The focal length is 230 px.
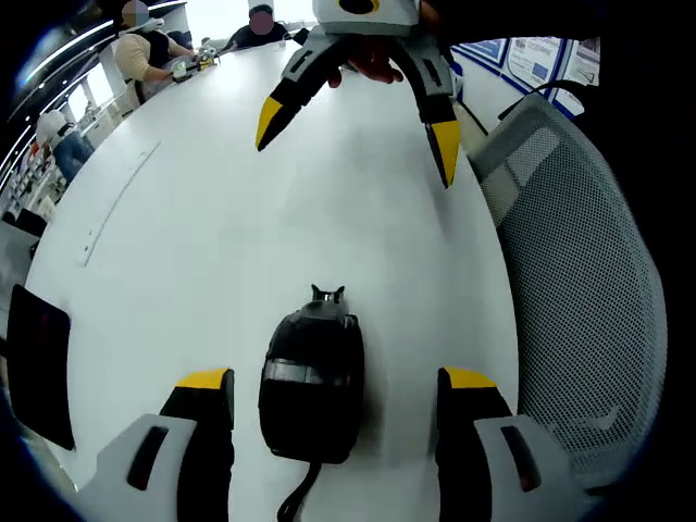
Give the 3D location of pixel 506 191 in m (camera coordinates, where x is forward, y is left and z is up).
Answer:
(0.239, -0.214, 0.098)

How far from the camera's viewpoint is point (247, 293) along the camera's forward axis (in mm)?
196

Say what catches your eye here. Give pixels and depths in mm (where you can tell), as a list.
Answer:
- tape measure (313, 374): 76 mm
- mesh chair (575, 272)

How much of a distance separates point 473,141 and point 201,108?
212.7cm

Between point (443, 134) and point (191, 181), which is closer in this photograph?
point (443, 134)

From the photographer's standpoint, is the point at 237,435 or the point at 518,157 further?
the point at 518,157

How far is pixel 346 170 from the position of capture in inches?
10.28

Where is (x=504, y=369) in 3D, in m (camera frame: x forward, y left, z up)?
(0.167, -0.154, -0.100)

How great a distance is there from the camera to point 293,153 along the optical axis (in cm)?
27.5

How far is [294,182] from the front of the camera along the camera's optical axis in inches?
9.94

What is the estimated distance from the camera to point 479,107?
172.2cm

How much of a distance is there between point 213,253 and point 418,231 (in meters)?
0.212

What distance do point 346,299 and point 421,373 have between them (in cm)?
9.1

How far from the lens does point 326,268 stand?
0.683ft

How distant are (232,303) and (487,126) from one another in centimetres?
252.5

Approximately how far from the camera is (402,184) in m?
0.254

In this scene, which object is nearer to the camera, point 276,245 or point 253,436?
point 253,436

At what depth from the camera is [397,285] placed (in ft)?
0.662
